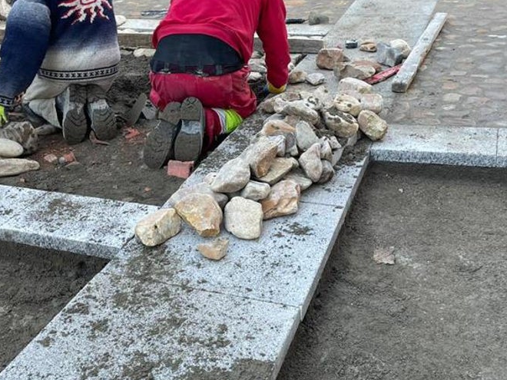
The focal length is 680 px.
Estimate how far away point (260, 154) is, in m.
2.791
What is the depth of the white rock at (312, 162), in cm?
291.4
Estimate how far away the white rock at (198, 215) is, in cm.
253.1
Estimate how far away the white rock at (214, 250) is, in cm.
239.3
